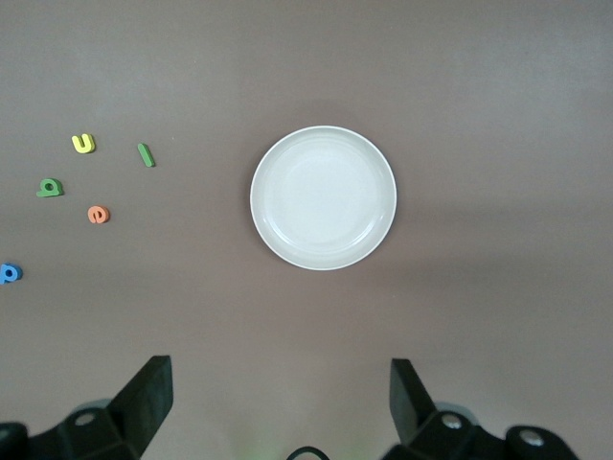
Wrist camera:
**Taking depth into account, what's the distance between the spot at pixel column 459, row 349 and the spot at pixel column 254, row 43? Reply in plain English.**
The real-world distance between the spot at pixel column 459, row 349 and the spot at pixel column 254, row 43 is approximately 0.542 m.

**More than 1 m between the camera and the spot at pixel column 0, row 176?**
No.

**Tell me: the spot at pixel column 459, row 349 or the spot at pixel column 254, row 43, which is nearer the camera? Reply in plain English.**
Measured from the camera, the closer of the spot at pixel column 459, row 349 and the spot at pixel column 254, row 43 is the spot at pixel column 254, row 43.

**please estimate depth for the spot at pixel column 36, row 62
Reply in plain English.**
The camera sees the spot at pixel column 36, row 62 at a depth of 0.478 m.

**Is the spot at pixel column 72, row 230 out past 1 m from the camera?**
No.

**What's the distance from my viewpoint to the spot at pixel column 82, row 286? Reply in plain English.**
The spot at pixel column 82, row 286 has a depth from the camera of 0.561 m.

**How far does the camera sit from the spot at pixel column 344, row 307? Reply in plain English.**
The camera sees the spot at pixel column 344, row 307 at a depth of 0.570 m.

